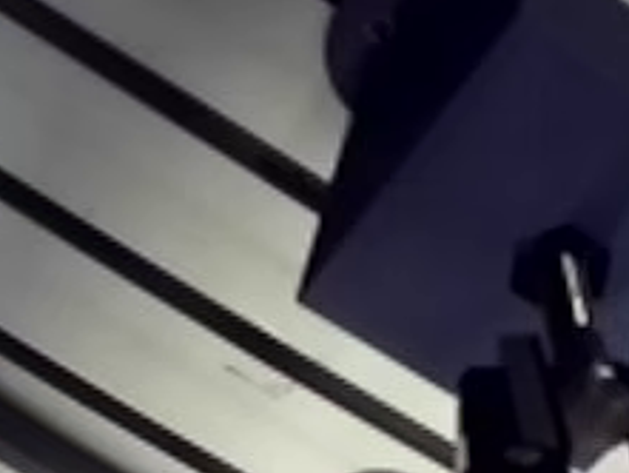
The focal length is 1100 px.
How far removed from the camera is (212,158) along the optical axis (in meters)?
0.28

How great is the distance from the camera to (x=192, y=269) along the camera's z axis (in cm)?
30.1

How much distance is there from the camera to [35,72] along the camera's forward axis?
279 millimetres

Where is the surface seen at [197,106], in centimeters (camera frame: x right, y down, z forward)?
(-3.1, -3.4, 28.5)

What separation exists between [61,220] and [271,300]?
6.4 cm

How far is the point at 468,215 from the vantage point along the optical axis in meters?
0.20

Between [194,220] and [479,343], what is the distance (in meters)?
0.10

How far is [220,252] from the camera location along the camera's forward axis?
0.977 ft

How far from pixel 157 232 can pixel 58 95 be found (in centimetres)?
4.6

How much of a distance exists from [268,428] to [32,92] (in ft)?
0.40

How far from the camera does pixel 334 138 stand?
0.906 ft

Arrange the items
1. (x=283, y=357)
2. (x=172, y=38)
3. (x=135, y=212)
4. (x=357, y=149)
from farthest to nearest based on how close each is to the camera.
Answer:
(x=283, y=357), (x=135, y=212), (x=172, y=38), (x=357, y=149)

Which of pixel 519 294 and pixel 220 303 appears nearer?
pixel 519 294

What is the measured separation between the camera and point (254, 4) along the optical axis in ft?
0.86

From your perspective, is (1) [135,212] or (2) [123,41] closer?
(2) [123,41]

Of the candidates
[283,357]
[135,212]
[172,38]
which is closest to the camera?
[172,38]

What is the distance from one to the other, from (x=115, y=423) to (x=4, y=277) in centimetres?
5.9

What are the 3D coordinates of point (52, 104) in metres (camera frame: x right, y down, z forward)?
(-0.069, -0.035, 0.283)

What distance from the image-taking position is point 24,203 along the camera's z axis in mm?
304

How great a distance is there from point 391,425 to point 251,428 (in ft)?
0.14

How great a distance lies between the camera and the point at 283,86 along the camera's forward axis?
0.27 m

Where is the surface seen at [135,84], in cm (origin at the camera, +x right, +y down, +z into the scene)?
(-4.7, -4.0, 28.2)

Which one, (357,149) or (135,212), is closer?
(357,149)
